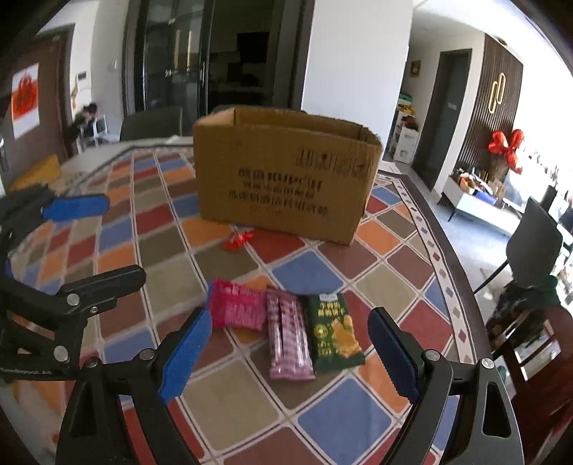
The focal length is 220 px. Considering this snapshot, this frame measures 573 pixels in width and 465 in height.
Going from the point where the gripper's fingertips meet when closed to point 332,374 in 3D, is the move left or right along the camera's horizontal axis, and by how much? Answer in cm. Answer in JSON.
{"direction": "right", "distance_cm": 3.9}

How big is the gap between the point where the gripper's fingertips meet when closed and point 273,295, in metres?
0.091

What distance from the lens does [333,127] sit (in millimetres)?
326

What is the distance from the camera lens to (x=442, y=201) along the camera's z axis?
2094 mm

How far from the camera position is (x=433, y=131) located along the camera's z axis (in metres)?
2.517

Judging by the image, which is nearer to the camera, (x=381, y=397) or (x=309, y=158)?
(x=381, y=397)

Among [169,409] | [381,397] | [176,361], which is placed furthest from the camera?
[381,397]

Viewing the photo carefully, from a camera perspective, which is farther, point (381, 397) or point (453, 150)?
point (453, 150)

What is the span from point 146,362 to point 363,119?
1.511 metres

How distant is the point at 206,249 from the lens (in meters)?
0.282

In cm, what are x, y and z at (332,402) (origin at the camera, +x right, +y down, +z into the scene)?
(3.8, 14.0, 16.0)

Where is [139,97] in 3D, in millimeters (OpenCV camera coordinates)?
(-1312, -1298, 1252)

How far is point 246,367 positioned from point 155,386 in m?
0.141

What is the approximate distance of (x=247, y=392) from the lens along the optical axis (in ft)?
0.529

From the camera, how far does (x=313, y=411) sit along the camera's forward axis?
0.153m

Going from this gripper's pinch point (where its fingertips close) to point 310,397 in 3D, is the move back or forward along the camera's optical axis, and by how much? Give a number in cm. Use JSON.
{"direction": "forward", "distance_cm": 3.4}

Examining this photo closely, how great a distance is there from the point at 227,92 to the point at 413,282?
11.784 feet

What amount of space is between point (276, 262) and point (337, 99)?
4.269 feet

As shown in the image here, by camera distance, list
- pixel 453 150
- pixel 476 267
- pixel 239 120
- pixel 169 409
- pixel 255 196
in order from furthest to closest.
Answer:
pixel 453 150 > pixel 476 267 > pixel 239 120 > pixel 255 196 > pixel 169 409

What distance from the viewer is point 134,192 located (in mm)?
378

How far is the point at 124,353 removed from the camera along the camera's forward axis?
16.0 centimetres

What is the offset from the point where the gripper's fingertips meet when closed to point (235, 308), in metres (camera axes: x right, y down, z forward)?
(-0.054, 0.023, 0.073)

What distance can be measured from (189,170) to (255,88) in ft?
9.999

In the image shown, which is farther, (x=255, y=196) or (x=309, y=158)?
(x=255, y=196)

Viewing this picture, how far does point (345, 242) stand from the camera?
0.308m

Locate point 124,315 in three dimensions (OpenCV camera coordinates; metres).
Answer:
(-0.188, 0.078, 0.192)

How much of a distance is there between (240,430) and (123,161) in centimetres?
75.0
